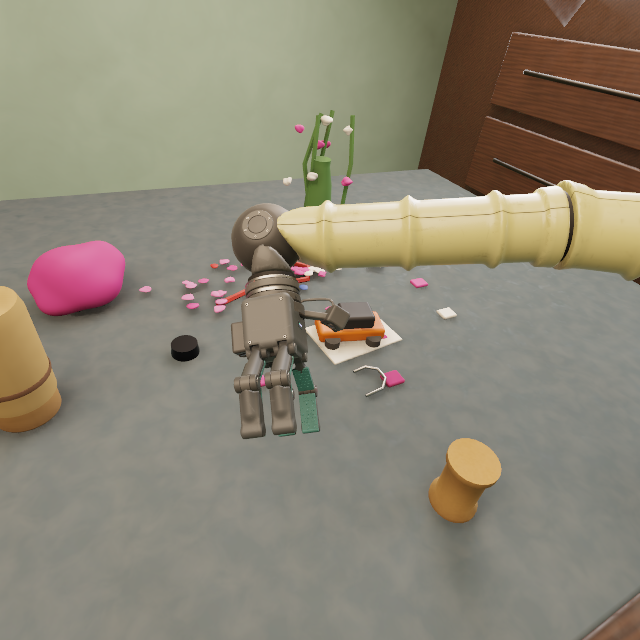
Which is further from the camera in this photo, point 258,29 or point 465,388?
point 258,29

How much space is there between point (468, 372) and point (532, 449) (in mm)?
211

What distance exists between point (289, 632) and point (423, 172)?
2001mm

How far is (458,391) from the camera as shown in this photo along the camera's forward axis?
0.894 metres

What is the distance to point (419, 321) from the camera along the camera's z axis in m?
1.081

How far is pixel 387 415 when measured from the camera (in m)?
0.823

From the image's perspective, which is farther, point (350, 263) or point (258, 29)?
point (258, 29)

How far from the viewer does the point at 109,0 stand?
6.676 ft

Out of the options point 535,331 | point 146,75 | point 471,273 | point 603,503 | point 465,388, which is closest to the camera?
point 603,503

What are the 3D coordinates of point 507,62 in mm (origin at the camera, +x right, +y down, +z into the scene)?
(918, -1261, 2018)

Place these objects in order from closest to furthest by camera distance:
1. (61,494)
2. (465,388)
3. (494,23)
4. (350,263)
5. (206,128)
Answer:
(350,263)
(61,494)
(465,388)
(494,23)
(206,128)

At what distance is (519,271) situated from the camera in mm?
1350

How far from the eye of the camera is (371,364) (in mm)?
935

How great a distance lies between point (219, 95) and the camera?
249.9cm

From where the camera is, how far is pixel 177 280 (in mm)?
1122

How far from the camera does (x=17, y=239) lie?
3.965ft

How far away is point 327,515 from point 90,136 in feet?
8.273

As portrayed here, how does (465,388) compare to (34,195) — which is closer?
(465,388)

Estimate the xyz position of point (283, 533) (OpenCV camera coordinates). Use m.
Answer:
(-0.055, 0.324, 0.624)

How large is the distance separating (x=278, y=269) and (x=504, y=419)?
628 mm

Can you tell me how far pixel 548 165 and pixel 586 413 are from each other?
58.94 inches

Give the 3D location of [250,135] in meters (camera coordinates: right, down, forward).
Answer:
(-0.459, -1.218, 2.721)

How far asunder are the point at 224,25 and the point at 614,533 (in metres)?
2.769
